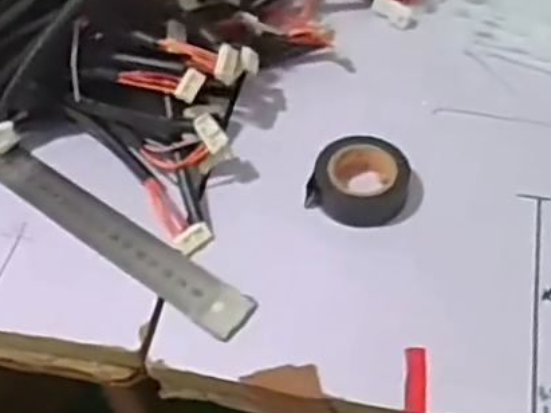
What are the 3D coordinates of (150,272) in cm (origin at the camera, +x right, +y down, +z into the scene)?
(-6.4, 3.4, 39.9)

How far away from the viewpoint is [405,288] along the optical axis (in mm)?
471

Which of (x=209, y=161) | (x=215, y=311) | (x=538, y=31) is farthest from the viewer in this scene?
(x=538, y=31)

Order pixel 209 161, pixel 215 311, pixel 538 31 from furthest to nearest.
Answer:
pixel 538 31
pixel 209 161
pixel 215 311

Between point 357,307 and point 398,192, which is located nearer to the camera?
point 398,192

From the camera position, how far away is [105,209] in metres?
0.428

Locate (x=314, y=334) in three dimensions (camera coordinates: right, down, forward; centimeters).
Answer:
(2.4, 8.0, 47.8)

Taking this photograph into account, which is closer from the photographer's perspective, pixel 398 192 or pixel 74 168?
pixel 398 192

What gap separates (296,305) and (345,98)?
0.132 m

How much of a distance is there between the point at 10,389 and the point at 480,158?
0.757 metres

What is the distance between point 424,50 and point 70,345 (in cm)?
28.3

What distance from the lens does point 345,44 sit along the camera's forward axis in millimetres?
497

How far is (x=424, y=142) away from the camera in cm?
46.7

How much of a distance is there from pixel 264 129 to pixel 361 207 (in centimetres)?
8.5

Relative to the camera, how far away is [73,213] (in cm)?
42.4

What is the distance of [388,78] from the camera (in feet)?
1.586

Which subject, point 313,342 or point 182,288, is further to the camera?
point 313,342

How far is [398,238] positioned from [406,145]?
0.057 m

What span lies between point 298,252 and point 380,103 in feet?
0.346

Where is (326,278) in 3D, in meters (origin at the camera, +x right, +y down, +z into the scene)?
(0.032, 0.045, 0.479)

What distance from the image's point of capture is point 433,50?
0.494 m

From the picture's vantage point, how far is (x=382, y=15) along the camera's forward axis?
0.511 metres

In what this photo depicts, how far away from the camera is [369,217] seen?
0.414m
